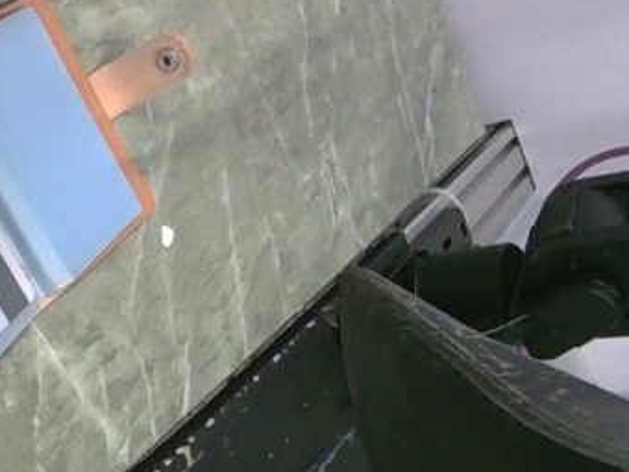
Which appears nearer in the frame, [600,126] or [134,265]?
[134,265]

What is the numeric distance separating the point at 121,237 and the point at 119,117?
5.9cm

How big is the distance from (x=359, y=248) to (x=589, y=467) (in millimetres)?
427

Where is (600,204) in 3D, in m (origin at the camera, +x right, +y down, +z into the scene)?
(0.147, -0.018, 0.463)

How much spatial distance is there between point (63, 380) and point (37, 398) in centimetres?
1.4

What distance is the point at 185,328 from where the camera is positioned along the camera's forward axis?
358mm

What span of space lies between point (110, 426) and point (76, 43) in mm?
161

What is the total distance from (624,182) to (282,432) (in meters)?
0.227

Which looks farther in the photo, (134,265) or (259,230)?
(259,230)

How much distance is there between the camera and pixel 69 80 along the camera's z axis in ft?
1.003

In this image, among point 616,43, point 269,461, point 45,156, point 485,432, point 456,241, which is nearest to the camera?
point 485,432

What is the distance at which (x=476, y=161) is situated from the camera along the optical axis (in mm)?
690

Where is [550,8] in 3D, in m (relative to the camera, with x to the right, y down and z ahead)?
(0.193, -0.192, 0.716)

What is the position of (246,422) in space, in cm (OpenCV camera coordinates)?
(-3.3, 8.7, 38.3)

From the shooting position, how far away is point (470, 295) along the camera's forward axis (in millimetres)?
493

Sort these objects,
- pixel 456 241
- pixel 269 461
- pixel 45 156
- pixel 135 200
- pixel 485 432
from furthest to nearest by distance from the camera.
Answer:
pixel 456 241, pixel 269 461, pixel 135 200, pixel 45 156, pixel 485 432

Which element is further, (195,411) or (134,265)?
(195,411)

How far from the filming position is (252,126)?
16.92 inches

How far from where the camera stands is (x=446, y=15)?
0.701m

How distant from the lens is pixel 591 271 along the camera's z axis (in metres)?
0.451

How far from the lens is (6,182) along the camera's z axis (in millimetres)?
268

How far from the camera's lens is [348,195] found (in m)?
0.505

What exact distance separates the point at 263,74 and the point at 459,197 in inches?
9.64
